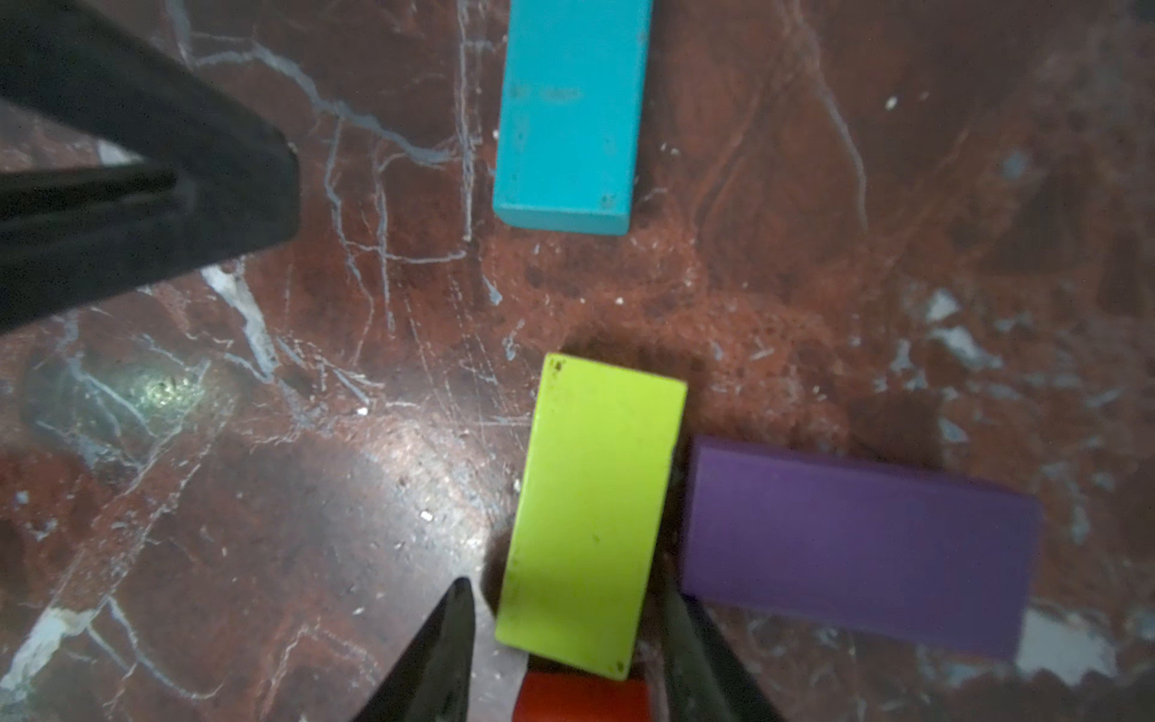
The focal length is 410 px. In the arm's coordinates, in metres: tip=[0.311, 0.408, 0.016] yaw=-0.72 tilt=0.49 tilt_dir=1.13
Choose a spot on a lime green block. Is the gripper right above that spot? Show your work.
Lime green block: pixel (593, 500)
Where the gripper would land: (566, 594)
Gap right in the picture ~ 0.007 m
Gap up in the picture ~ 0.024 m
Picture right, in the arm's axes = (cos(yaw), sin(yaw)) = (cos(-0.72), sin(-0.72)) = (0.752, -0.659)
Picture up, in the arm's axes = (-sin(yaw), cos(yaw)) = (0.659, 0.752)
Move = gap right * picture right + gap up * picture up = 0.007 * (0.752, -0.659) + 0.024 * (0.659, 0.752) = (0.021, 0.013) m
New position = tip + move = (0.311, 0.408) + (0.021, 0.013) = (0.332, 0.421) m
Distance to move = sqrt(0.021**2 + 0.013**2) = 0.025 m
Lined up (within 0.02 m)? 0.025 >= 0.02, so no
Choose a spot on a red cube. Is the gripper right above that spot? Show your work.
Red cube: pixel (581, 697)
Where the gripper would land: (566, 594)
Gap right in the picture ~ 0.004 m
Gap up in the picture ~ -0.021 m
Picture right, in the arm's axes = (cos(yaw), sin(yaw)) = (cos(-0.72), sin(-0.72)) = (0.752, -0.659)
Picture up, in the arm's axes = (-sin(yaw), cos(yaw)) = (0.659, 0.752)
Move = gap right * picture right + gap up * picture up = 0.004 * (0.752, -0.659) + (-0.021) * (0.659, 0.752) = (-0.011, -0.018) m
New position = tip + move = (0.311, 0.408) + (-0.011, -0.018) = (0.300, 0.390) m
Distance to move = sqrt((-0.011)**2 + (-0.018)**2) = 0.021 m
Lined up (within 0.02 m)? 0.021 >= 0.02, so no
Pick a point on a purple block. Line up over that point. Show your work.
Purple block: pixel (855, 544)
Where the gripper would land: (566, 594)
Gap right in the picture ~ 0.057 m
Gap up in the picture ~ 0.018 m
Picture right, in the arm's axes = (cos(yaw), sin(yaw)) = (cos(-0.72), sin(-0.72)) = (0.752, -0.659)
Picture up, in the arm's axes = (-sin(yaw), cos(yaw)) = (0.659, 0.752)
Move = gap right * picture right + gap up * picture up = 0.057 * (0.752, -0.659) + 0.018 * (0.659, 0.752) = (0.055, -0.024) m
New position = tip + move = (0.311, 0.408) + (0.055, -0.024) = (0.366, 0.384) m
Distance to move = sqrt(0.055**2 + (-0.024)**2) = 0.060 m
Already lined up (within 0.02 m)? 0.060 >= 0.02, so no
